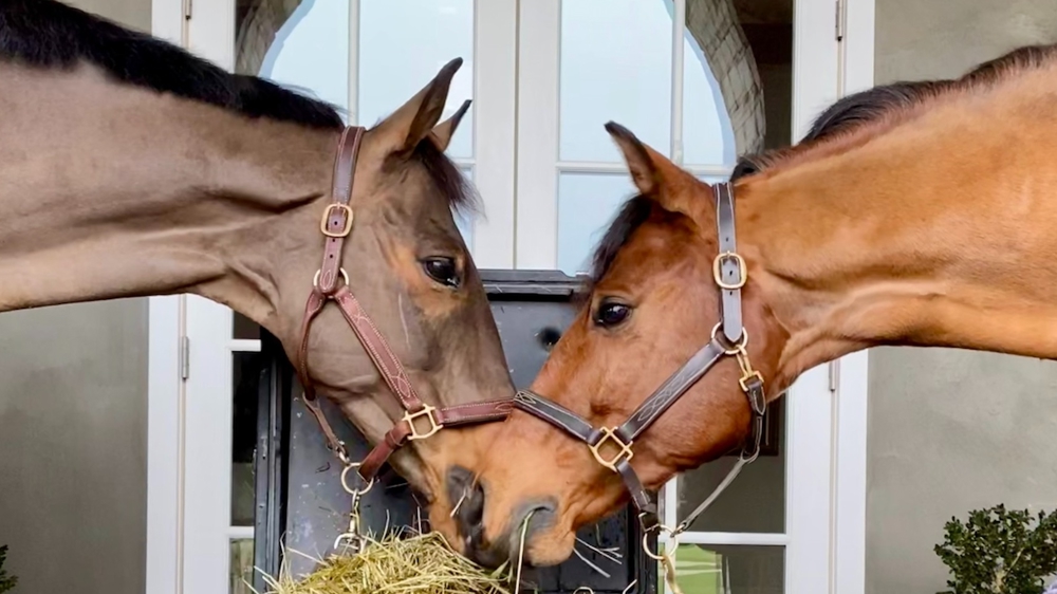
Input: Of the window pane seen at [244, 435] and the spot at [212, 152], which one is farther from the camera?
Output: The farther one is the window pane seen at [244, 435].
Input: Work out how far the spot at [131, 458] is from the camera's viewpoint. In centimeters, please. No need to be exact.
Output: Close to 292 cm.
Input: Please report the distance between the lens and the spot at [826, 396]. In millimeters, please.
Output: About 2939 mm from the camera.
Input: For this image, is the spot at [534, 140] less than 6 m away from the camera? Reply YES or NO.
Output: YES
